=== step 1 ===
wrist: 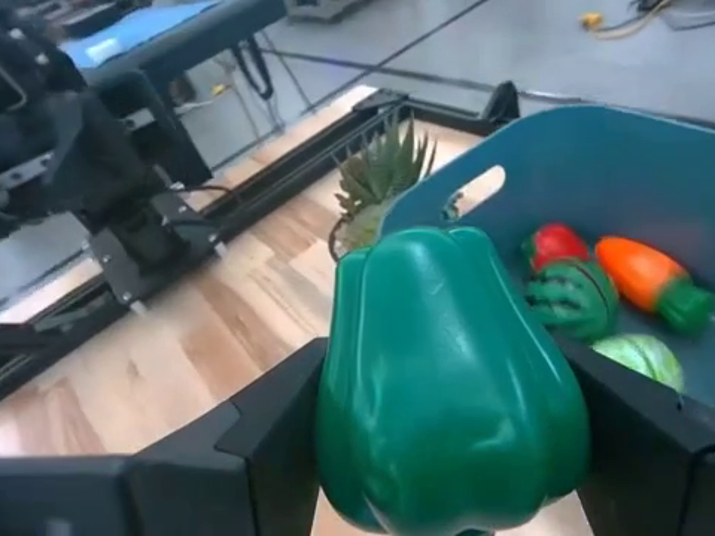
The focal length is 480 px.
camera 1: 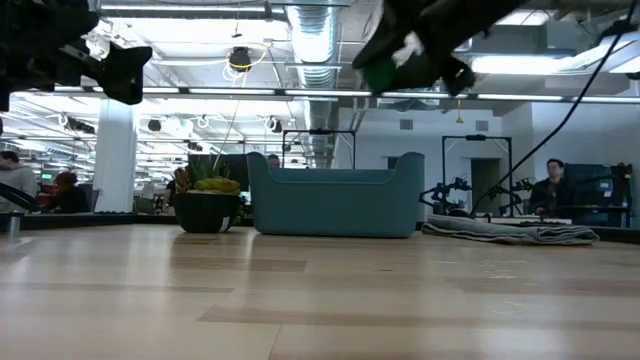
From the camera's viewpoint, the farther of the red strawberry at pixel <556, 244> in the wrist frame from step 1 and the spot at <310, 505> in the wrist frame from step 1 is the red strawberry at pixel <556, 244> in the wrist frame from step 1.
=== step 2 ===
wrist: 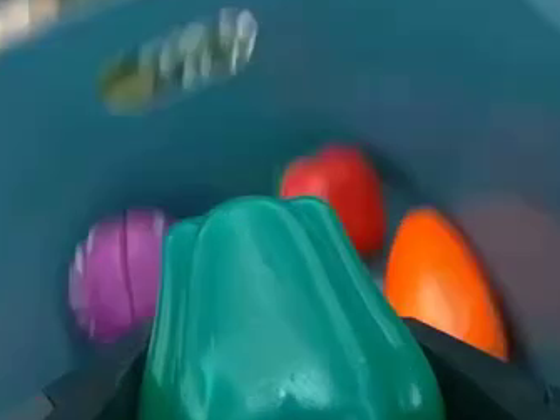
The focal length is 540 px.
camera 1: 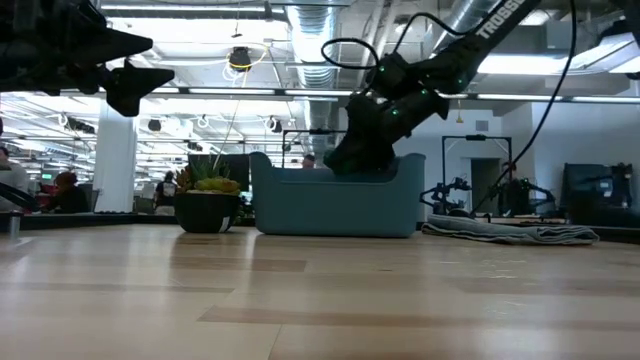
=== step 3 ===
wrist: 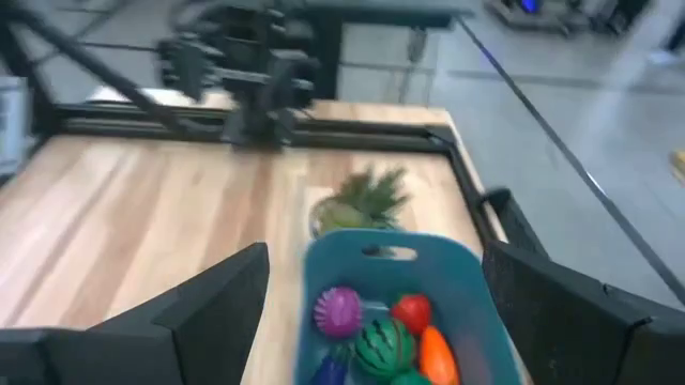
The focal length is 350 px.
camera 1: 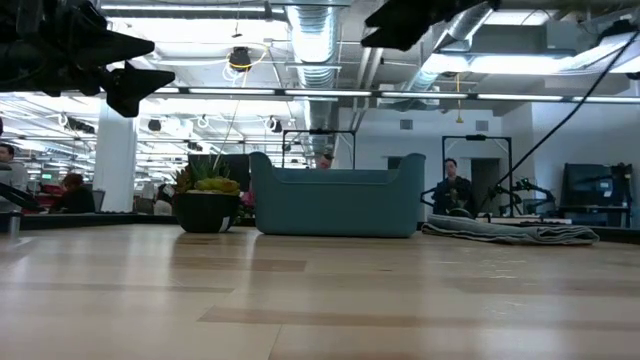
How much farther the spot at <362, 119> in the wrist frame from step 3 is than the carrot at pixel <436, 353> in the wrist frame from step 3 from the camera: 36.3 cm.
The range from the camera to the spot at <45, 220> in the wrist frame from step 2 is 20.8 cm.
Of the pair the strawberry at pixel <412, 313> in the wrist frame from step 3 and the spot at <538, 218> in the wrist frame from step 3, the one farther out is the spot at <538, 218> in the wrist frame from step 3.
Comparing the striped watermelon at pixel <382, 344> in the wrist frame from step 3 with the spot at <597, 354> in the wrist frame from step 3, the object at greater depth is the striped watermelon at pixel <382, 344> in the wrist frame from step 3.
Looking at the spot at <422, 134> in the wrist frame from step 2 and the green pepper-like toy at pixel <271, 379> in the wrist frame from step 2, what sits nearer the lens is the green pepper-like toy at pixel <271, 379> in the wrist frame from step 2.
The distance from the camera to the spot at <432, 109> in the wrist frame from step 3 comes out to 78.0 cm.
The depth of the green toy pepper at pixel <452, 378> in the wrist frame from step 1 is 6.9 cm.
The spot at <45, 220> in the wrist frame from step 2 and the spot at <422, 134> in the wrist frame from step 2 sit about 14.5 cm from each other.
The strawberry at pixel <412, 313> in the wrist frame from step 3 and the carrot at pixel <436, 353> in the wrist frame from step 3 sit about 4.6 cm from each other.
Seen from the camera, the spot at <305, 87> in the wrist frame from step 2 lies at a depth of 20.4 cm.
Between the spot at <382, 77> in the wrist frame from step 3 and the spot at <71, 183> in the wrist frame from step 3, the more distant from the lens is the spot at <382, 77> in the wrist frame from step 3.
